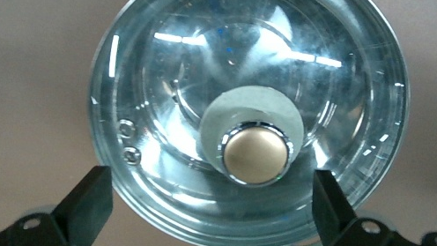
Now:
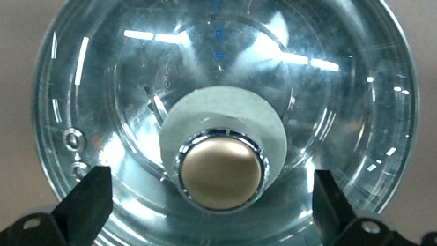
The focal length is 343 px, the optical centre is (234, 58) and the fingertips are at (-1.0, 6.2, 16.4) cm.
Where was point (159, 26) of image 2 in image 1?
[183, 30]
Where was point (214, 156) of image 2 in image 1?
[251, 142]
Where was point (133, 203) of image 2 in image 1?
[168, 183]
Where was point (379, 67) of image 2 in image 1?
[375, 63]
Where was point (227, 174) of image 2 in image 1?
[261, 156]
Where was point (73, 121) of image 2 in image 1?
[119, 113]
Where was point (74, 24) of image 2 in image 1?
[122, 33]
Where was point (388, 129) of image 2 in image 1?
[382, 118]
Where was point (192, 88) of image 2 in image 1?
[216, 84]
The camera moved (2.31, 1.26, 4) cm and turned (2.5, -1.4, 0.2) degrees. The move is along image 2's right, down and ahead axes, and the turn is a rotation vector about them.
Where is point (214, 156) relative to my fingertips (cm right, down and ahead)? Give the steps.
In image 1: (251, 142)
Lens distortion: small
With the camera's turn undone = (251, 142) rotated by (-2.5, 1.4, -0.2) degrees = (260, 158)
Shift in x = 260 - 214 = 46 px
Pixels from centre = 260 - 234 = 26 px
Depth = (focal length * move right - pixels from centre * move ahead) / shift = (343 * 2.31 - 26 * 4) / 46 = (792.33 - 104) / 46 = 688.33 / 46 = 15.0 cm
Right of the camera = (x - centre x) * depth / focal length = (214 - 234) * 15.0 / 343 = -0.9 cm
Down from the camera = (y - centre y) * depth / focal length = (156 - 58) * 15.0 / 343 = 4.3 cm
From the fingertips = (right, down, depth) - fingertips = (-0.9, 4.3, 15.0) - (-1.0, 6.2, 16.4) = (0.1, -1.9, -1.4) cm
Would the fingertips close on that exact spot? no
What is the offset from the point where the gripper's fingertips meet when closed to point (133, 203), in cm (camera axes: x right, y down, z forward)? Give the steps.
In image 1: (168, 183)
Lens distortion: small
With the camera's turn undone = (168, 183) rotated by (-2.5, 1.4, -0.2) degrees = (176, 200)
Shift in x = 176 - 133 = 43 px
Pixels from centre = 176 - 234 = -58 px
Depth = (focal length * move right - pixels from centre * move ahead) / shift = (343 * 2.31 - (-58) * 4) / 43 = (792.33 - (-232)) / 43 = 1024.33 / 43 = 23.8 cm
Right of the camera = (x - centre x) * depth / focal length = (133 - 234) * 23.8 / 343 = -7.0 cm
Down from the camera = (y - centre y) * depth / focal length = (203 - 58) * 23.8 / 343 = 10.1 cm
From the fingertips = (right, down, depth) - fingertips = (-7.0, 10.1, 23.8) - (-1.0, 6.2, 16.4) = (-6.0, 3.9, 7.4) cm
Would the fingertips close on that exact spot? no
